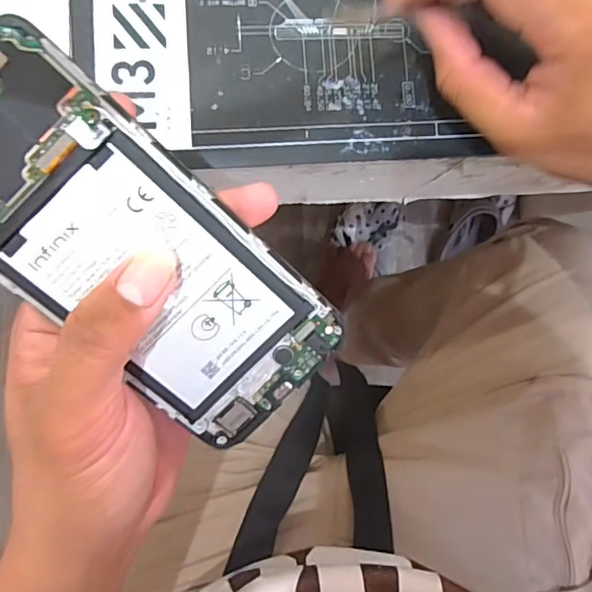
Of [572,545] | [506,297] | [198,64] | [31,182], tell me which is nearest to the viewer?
[31,182]

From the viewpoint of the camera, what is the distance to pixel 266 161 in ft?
0.830

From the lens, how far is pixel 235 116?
0.814 feet

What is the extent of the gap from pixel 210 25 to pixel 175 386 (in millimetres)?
170

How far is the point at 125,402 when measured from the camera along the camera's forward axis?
194 mm

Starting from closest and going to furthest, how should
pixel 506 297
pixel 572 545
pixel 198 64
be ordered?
pixel 198 64 < pixel 572 545 < pixel 506 297

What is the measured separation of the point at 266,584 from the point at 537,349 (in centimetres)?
29.1

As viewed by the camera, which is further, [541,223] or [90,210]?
[541,223]

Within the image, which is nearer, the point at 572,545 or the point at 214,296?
the point at 214,296

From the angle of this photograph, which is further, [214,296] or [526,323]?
[526,323]

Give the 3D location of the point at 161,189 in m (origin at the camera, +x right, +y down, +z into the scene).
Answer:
(-0.046, -0.038, 0.184)

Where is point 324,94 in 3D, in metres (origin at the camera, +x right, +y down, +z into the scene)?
(0.014, -0.100, 0.249)

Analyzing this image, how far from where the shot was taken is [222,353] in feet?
0.676

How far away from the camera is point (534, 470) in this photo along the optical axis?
432 millimetres

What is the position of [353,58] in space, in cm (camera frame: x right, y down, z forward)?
(2.9, -11.9, 25.0)

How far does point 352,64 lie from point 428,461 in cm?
33.6

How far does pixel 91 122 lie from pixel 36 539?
0.148m

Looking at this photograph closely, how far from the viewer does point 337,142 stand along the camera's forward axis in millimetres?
250

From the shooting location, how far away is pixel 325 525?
0.433 meters

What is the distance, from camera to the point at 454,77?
0.202 meters

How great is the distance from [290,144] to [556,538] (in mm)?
381

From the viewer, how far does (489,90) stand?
0.198 meters

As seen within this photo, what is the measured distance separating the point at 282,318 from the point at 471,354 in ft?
1.118
